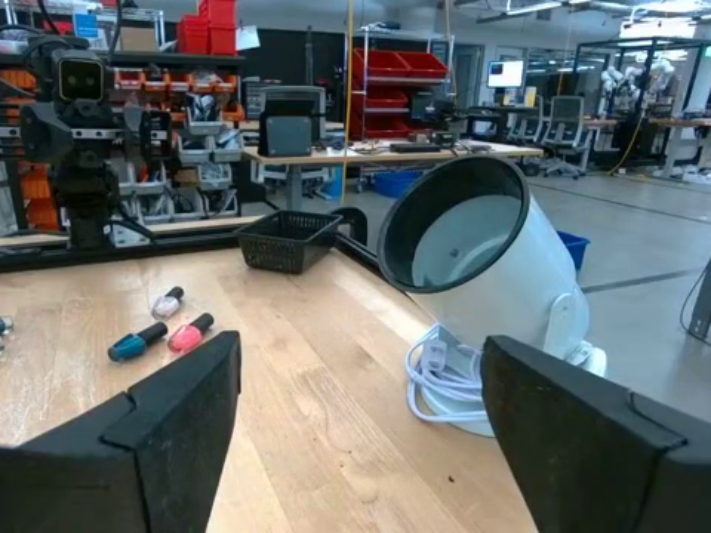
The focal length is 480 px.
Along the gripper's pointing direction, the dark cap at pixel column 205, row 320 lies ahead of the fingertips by 13.8in.
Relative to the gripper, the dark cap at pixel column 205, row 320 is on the left.
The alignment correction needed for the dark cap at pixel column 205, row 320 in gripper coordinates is 4.7in left and 6.6in down.
